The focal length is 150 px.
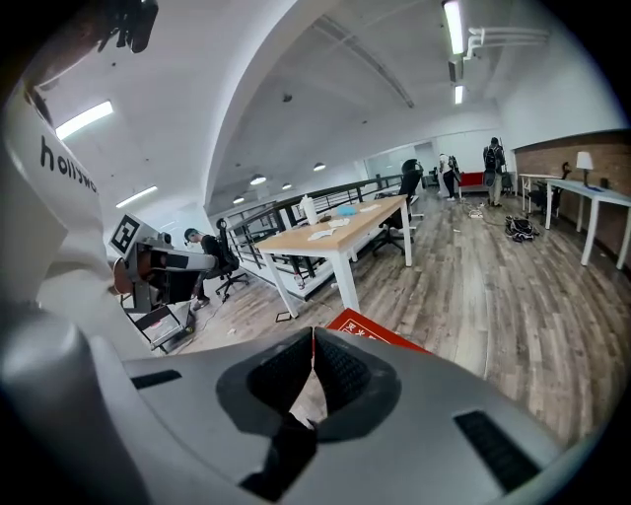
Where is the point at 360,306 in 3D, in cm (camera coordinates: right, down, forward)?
(39.1, 43.4, 121.4)

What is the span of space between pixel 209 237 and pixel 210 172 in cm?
138.1

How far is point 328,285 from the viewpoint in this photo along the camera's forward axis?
65.28 inches

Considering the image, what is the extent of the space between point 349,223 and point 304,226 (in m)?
0.491

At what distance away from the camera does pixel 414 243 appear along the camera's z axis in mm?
1897

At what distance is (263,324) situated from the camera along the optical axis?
1.352 m

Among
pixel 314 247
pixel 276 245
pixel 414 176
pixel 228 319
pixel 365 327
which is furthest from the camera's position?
pixel 228 319

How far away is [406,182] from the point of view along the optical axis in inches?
50.94

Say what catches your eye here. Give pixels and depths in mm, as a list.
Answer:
- red box (374,332): 375 mm

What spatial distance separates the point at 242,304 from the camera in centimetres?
182.6

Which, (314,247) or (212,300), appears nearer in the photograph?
(314,247)

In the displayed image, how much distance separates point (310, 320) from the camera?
4.094 feet

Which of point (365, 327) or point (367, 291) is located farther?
point (367, 291)

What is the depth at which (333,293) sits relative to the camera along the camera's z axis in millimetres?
1502

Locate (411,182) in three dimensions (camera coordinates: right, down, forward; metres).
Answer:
(1.026, -0.773, 1.325)

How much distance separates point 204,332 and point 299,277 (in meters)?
1.361

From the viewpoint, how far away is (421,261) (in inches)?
57.66

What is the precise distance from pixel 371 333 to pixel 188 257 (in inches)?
17.83
